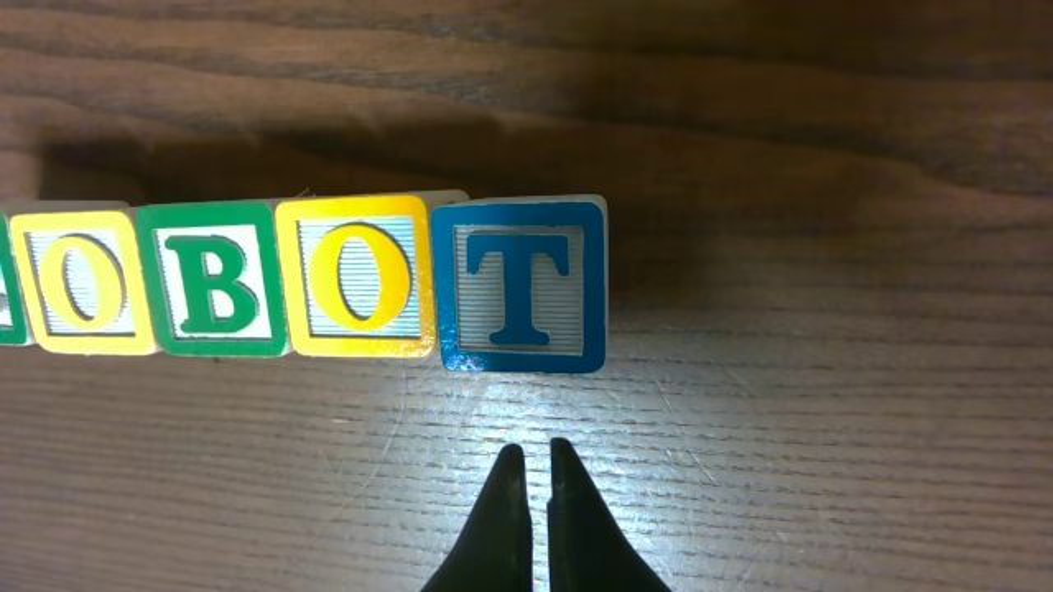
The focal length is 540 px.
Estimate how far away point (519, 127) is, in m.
0.117
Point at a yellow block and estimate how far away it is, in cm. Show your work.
Position in the image: (359, 296)
Opposite edges: (351, 198), (360, 355)
Size in pixels = sqrt((360 - 351)**2 + (355 - 198)**2) = 157 px
Physical size ~ 2.9 cm
Depth = focal length * physical size / size in pixels = 540 * 2.9 / 157 = 10.0 cm
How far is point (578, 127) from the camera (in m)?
0.114
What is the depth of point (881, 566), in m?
0.122
